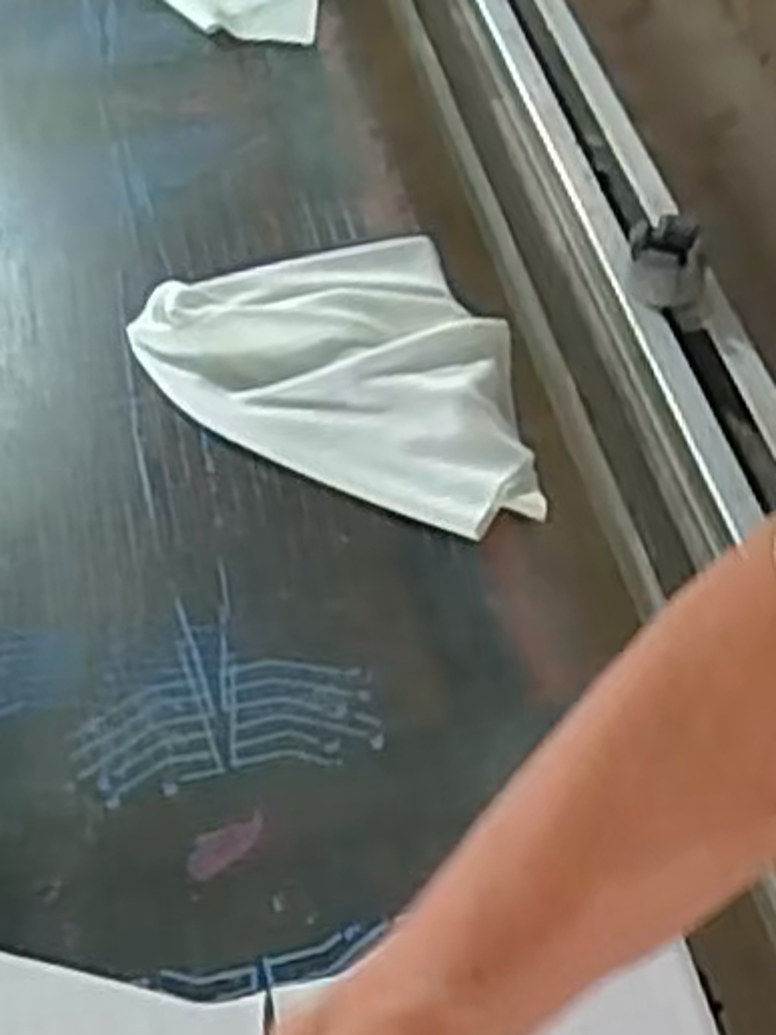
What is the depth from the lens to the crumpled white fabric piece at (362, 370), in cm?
67.8
